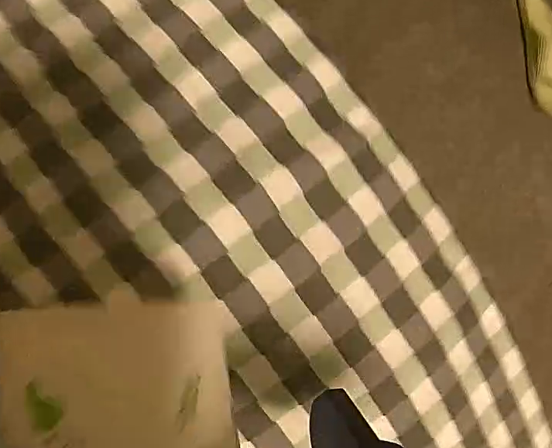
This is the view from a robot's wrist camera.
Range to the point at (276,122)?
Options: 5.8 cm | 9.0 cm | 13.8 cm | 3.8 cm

13.8 cm

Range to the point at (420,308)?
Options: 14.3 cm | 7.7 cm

14.3 cm

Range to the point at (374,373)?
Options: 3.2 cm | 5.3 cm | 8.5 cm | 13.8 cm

13.8 cm

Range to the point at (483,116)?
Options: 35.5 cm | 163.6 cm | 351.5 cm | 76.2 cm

76.2 cm

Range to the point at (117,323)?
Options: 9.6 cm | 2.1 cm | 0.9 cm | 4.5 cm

9.6 cm

